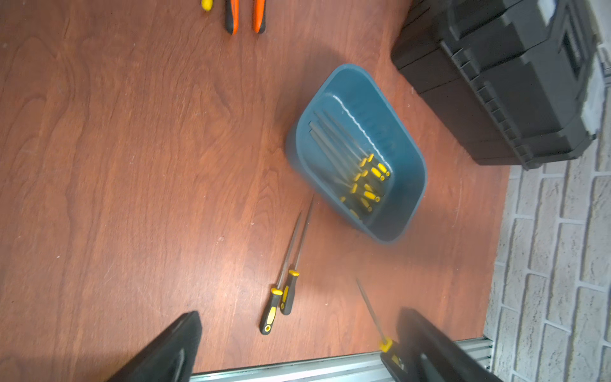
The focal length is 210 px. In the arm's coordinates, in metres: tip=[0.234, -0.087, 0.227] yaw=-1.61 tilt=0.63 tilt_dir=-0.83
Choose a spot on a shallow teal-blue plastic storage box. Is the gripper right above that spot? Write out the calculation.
Shallow teal-blue plastic storage box: pixel (351, 97)
Spot straight below the gripper: (226, 228)
Error right in the picture ≈ 0.188 m
Error up in the picture ≈ 0.186 m
Picture right, in the arm's axes = (cos(yaw), sin(yaw)) = (cos(-1.61), sin(-1.61)) = (-0.039, -0.999)
Picture up, in the arm's axes = (-sin(yaw), cos(yaw)) = (0.999, -0.039)
Move = error right · picture right + error up · picture up = 0.188 · (-0.039, -0.999) + 0.186 · (0.999, -0.039) = (0.178, -0.195) m
New position = tip + move = (0.234, -0.087) + (0.178, -0.195) = (0.412, -0.282) m
Distance to move = √(0.178² + (-0.195)²) = 0.264 m
Lined up (within 0.02 m)? 0.264 ≥ 0.02, so no
